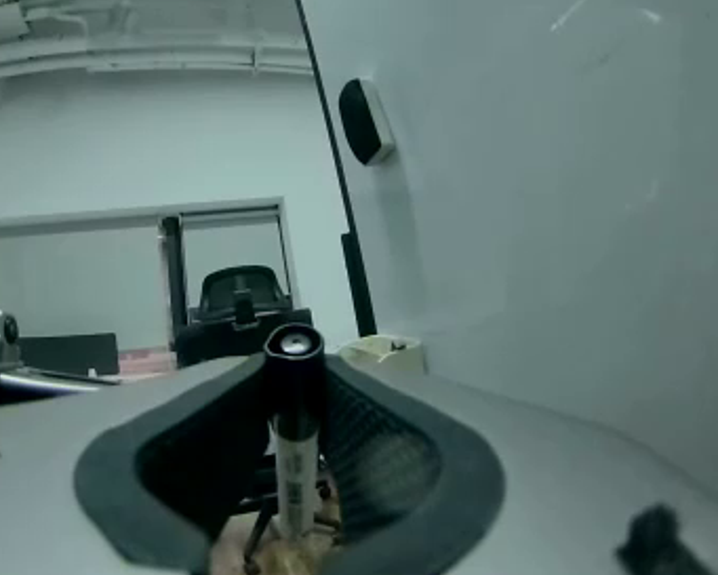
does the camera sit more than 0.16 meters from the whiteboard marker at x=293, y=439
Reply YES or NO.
NO
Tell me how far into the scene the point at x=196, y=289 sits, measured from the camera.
Looks like 2.04 meters.
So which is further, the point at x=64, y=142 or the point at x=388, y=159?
The point at x=64, y=142 is the more distant one.
